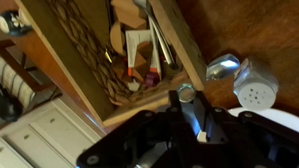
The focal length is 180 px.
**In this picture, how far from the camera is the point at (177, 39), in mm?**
212 millimeters

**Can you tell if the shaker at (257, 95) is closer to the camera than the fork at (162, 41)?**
yes

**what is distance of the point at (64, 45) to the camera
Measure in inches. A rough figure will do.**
12 inches

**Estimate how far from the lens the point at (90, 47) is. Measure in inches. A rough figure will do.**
14 inches

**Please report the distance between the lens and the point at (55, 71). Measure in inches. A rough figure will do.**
21 inches

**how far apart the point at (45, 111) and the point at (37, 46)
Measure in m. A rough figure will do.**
1.62 meters

